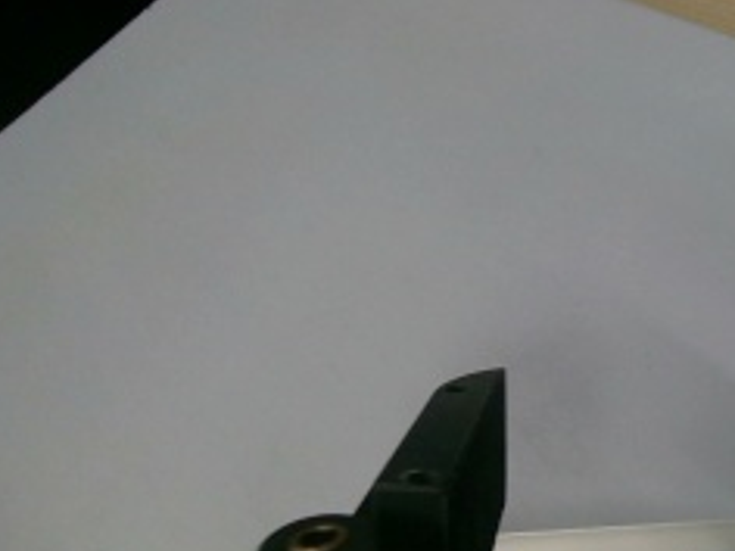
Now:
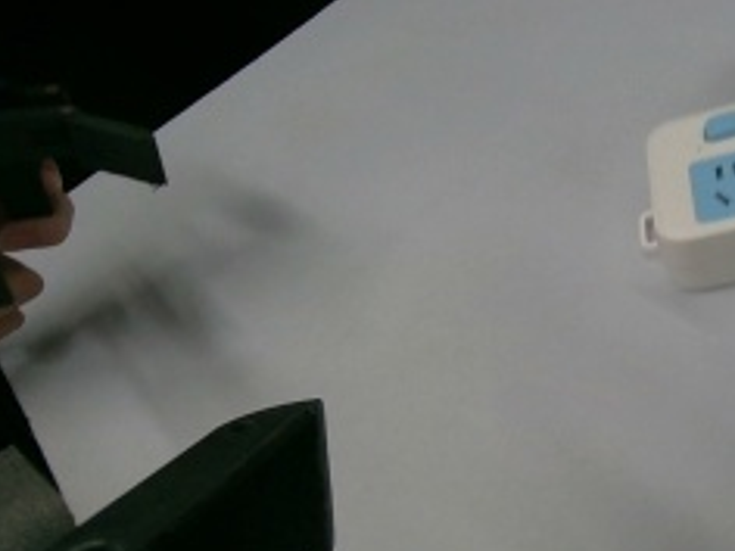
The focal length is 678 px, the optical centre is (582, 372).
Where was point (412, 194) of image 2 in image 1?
[80, 480]
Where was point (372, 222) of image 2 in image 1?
[27, 520]
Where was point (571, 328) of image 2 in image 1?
out of view
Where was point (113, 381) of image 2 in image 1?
out of view
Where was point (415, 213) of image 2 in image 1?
[75, 520]
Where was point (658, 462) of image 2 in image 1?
out of view
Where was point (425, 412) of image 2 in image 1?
out of view
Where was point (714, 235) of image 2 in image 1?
out of view
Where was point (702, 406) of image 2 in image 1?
out of view
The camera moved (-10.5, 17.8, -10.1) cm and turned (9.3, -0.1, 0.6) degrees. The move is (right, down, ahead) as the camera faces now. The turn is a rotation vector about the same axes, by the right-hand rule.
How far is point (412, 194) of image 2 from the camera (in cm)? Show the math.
In image 1: (80, 480)
Lens distortion: small
Corrected for the turn = (80, 480) rotated by (-9.3, 0.1, -0.6) degrees = (63, 602)
Disparity in y = 602 - 194 = 408 px
Pixels from centre = 602 - 372 = 230 px
Depth = (focal length * move down - pixels from centre * move ahead) / disparity = (678 * 17.8 - 230 * (-10.1)) / 408 = (12068.4 - (-2323)) / 408 = 14391.4 / 408 = 35.3 cm
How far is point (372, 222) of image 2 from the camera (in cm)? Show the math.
In image 1: (27, 520)
Lens distortion: small
Corrected for the turn = (27, 520) rotated by (-9.3, 0.1, -0.6) degrees = (3, 647)
Disparity in y = 647 - 222 = 425 px
Pixels from centre = 647 - 372 = 275 px
Depth = (focal length * move down - pixels from centre * move ahead) / disparity = (678 * 17.8 - 275 * (-10.1)) / 425 = (12068.4 - (-2777.5)) / 425 = 14845.9 / 425 = 34.9 cm
